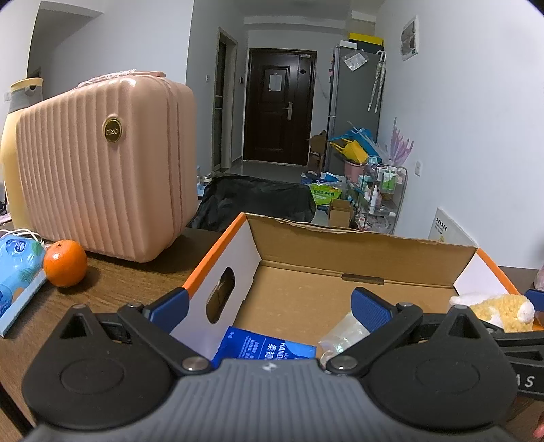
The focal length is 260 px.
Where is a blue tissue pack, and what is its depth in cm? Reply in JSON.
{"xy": [238, 344], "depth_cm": 18.1}
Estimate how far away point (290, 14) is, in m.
3.048
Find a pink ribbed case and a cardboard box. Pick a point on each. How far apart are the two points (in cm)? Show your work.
Pink ribbed case: pixel (123, 198), depth: about 25.0 cm
Cardboard box: pixel (340, 212), depth: about 191.4 cm
Difference across the image: about 71.0 cm
Depth difference = 191.4 - 25.0 = 166.4 cm
Total distance = sqrt(difference across the image^2 + depth difference^2) = sqrt(71.0^2 + 166.4^2) = 180.9 cm
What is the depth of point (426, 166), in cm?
132.7
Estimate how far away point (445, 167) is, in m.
1.090
